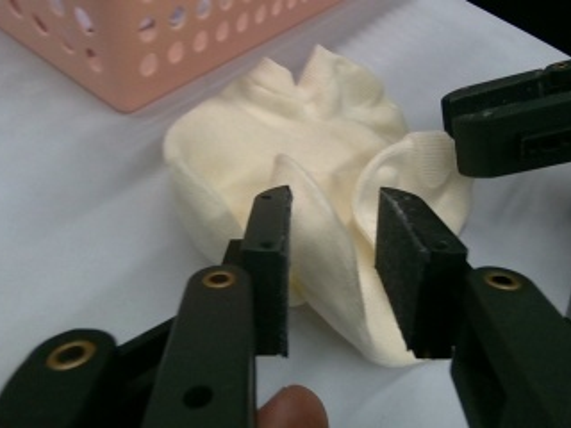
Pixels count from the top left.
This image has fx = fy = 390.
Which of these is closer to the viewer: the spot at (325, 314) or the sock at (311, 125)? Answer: The spot at (325, 314).
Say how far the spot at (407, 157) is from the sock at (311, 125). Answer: ~4.9 centimetres.
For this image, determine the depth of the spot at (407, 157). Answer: ~15.1 centimetres.
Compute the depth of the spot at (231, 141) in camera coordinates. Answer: ~15.7 centimetres.
